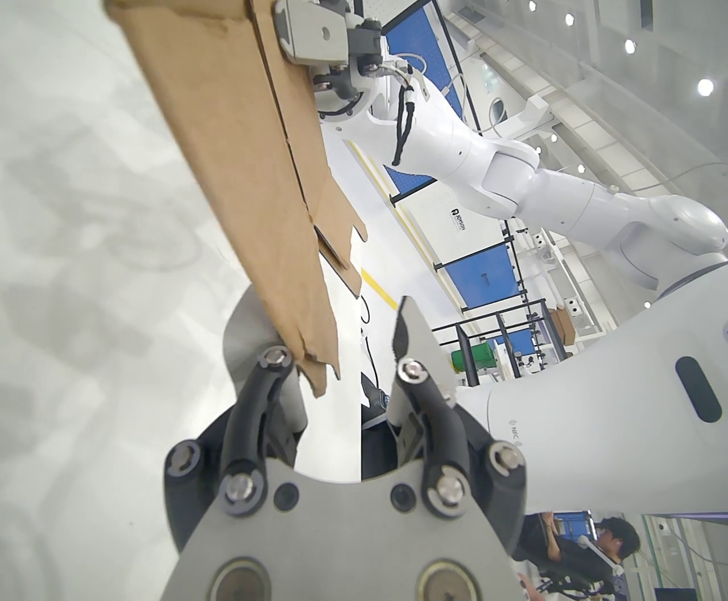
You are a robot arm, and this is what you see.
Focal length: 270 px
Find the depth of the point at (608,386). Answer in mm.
Depth: 332mm.
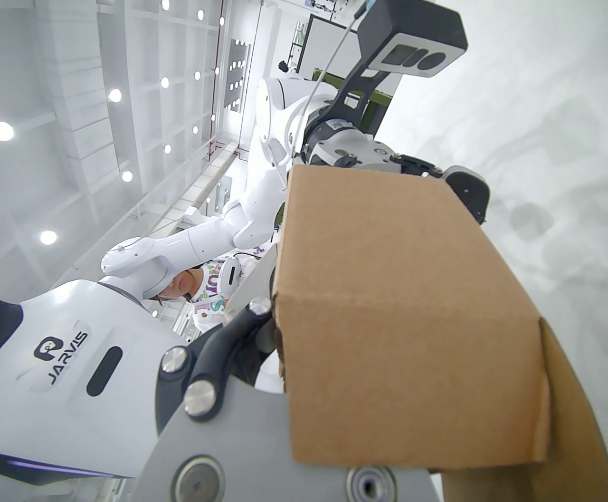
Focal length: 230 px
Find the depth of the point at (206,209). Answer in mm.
Depth: 6212mm.
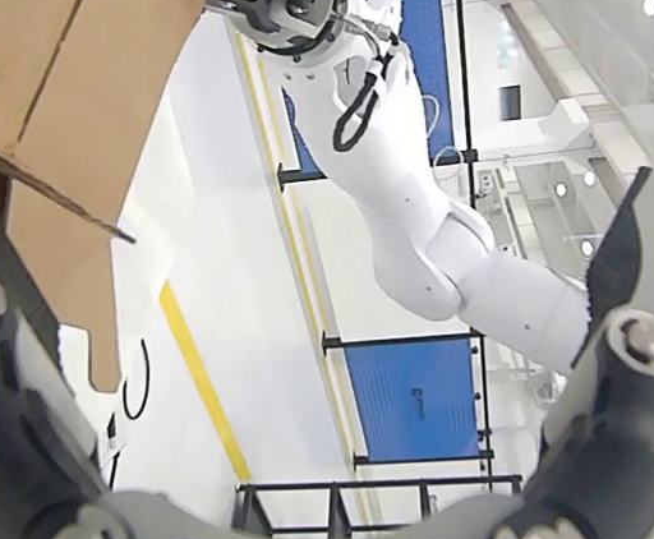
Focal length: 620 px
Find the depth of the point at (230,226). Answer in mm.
Depth: 2726mm.
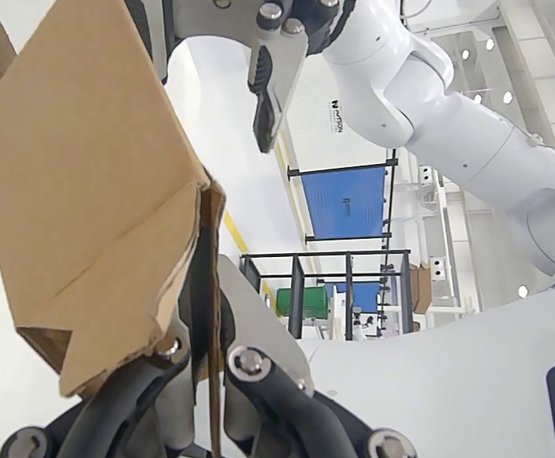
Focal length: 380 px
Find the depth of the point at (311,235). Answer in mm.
Depth: 4555mm.
